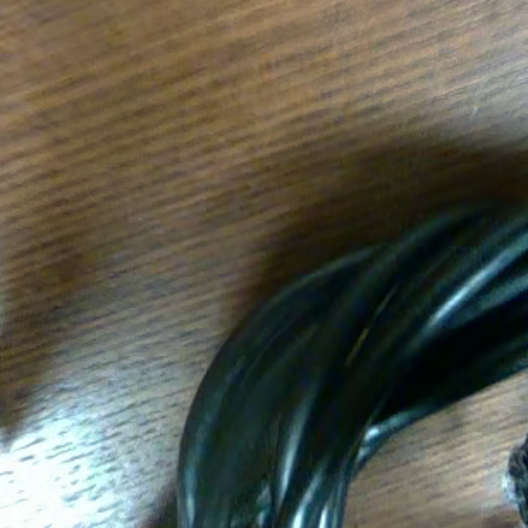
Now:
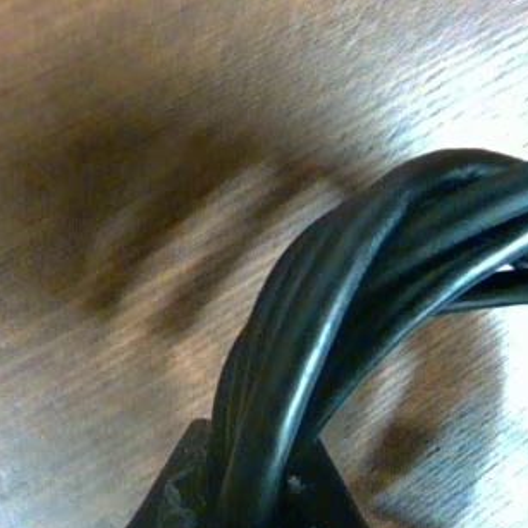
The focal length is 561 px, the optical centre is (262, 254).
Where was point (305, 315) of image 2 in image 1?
moved
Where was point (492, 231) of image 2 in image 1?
moved
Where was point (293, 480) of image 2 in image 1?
on the gripper
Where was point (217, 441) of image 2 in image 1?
on the gripper
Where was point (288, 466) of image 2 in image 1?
on the gripper
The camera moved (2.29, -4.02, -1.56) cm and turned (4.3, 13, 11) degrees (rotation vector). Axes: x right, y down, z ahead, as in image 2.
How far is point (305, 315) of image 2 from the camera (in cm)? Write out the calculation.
In image 1: it moved, so can't triangulate
Depth ≈ 7.6 cm
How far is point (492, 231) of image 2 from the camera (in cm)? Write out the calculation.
In image 1: it moved, so can't triangulate
Depth ≈ 8.4 cm
